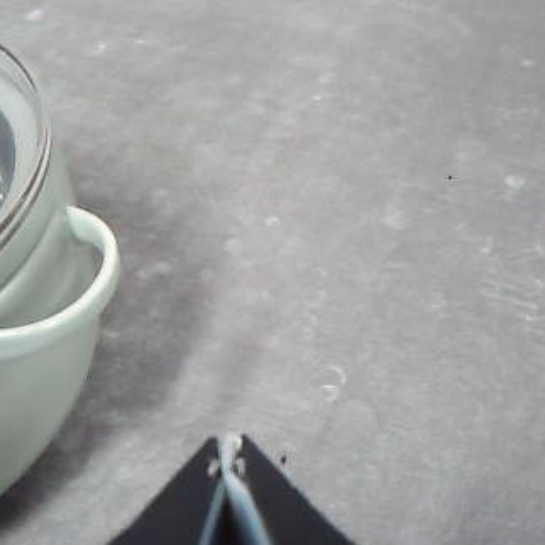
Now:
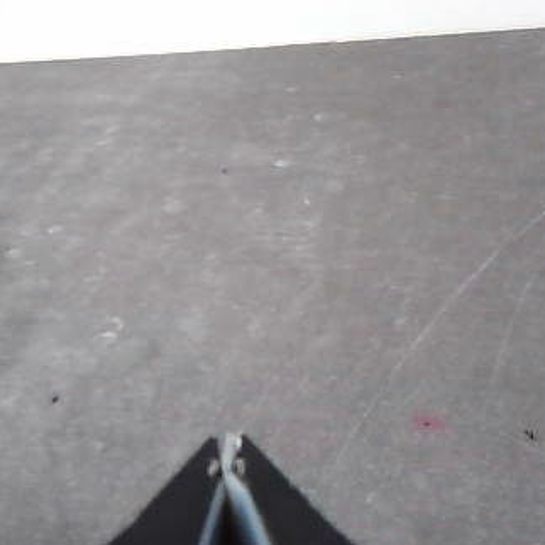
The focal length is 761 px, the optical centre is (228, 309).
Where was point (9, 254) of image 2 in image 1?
[228, 246]
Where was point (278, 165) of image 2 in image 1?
[509, 183]
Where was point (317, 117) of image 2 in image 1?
out of view
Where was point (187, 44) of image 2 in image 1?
out of view
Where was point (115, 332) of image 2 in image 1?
[339, 386]
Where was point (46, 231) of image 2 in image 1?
[264, 221]
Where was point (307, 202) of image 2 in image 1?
[539, 251]
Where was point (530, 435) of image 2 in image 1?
out of view
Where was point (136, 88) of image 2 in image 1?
[352, 17]
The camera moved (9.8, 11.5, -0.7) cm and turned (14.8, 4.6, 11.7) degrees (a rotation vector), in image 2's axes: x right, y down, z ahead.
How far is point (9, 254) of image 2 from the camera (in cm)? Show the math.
In image 1: (228, 246)
Lens distortion: small
Corrected for the turn = (228, 246) rotated by (-14.8, -4.6, -11.7) degrees = (174, 451)
Disparity in y = 451 - 254 = 197 px
Pixels from centre = 451 - 309 = 142 px
Depth = (focal length * move down - pixels from centre * move ahead) / disparity = (761 * 11.5 - 142 * (-0.7)) / 197 = (8751.5 - (-99.4)) / 197 = 8850.9 / 197 = 44.9 cm
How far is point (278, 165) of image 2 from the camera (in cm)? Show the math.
In image 1: (509, 183)
Lens distortion: small
Corrected for the turn = (509, 183) rotated by (-14.8, -4.6, -11.7) degrees = (427, 334)
Disparity in y = 334 - 165 = 169 px
Pixels from centre = 334 - 309 = 25 px
Depth = (focal length * move down - pixels from centre * move ahead) / disparity = (761 * 11.5 - 25 * (-0.7)) / 169 = (8751.5 - (-17.5)) / 169 = 8769 / 169 = 51.9 cm
